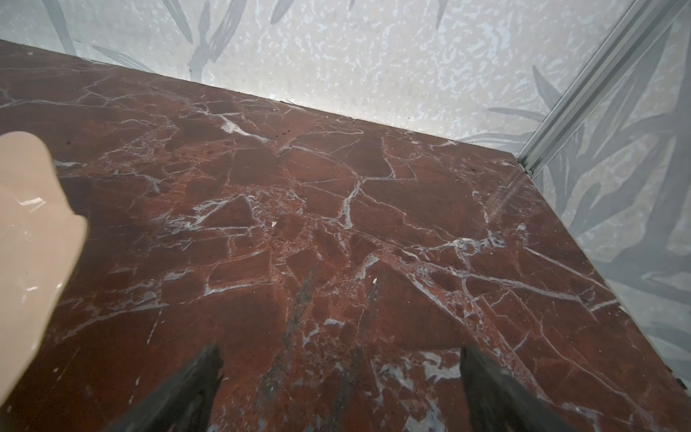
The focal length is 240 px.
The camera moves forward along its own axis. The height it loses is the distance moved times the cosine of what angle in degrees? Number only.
46
